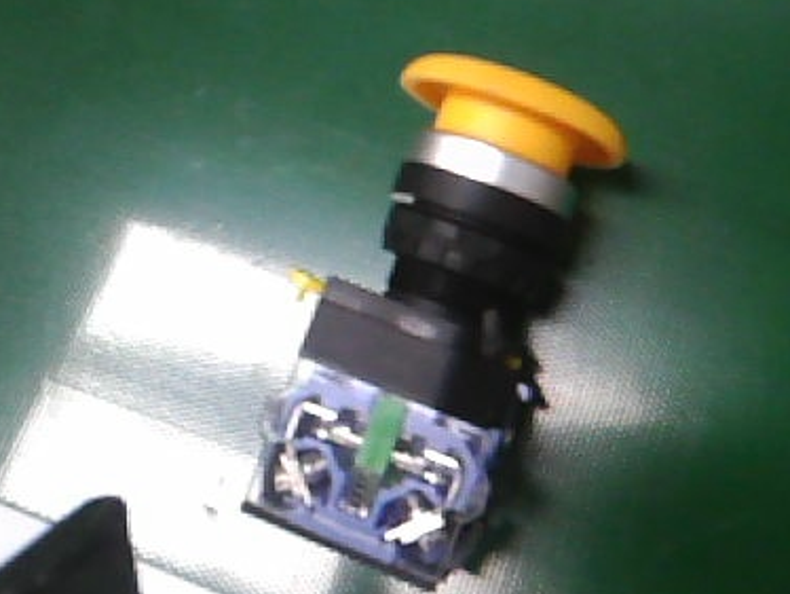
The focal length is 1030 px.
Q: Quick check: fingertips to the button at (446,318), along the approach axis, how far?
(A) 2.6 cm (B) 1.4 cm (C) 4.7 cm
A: (C)
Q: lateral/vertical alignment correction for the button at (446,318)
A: Left: 0.8 cm / up: 1.1 cm
